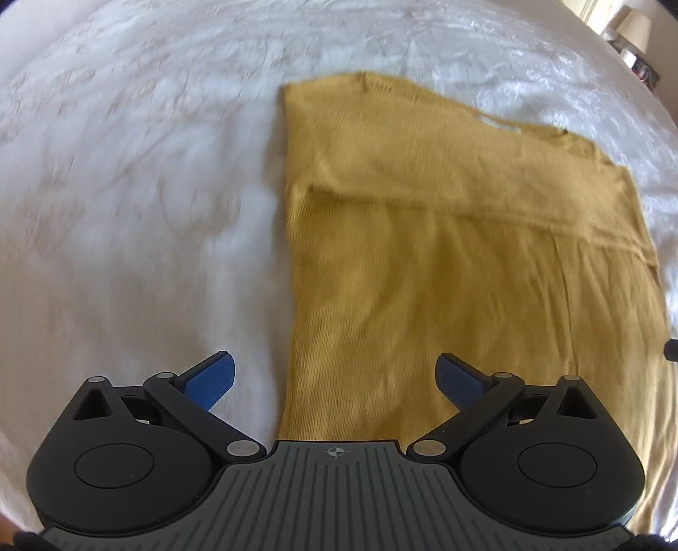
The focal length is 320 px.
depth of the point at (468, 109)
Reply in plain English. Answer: About 10.7 in.
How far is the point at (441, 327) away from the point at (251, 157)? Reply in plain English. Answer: It comes to 7.0 in.
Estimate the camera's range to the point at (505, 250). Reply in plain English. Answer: That's 7.8 in.
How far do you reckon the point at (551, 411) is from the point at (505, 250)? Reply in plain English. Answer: Estimated: 6.2 in.
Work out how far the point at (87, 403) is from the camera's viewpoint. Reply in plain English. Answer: Roughly 2.6 in.
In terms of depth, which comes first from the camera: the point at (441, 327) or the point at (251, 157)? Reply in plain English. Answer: The point at (441, 327), it seems.
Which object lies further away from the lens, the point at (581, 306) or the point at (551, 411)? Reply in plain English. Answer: Looks like the point at (581, 306).
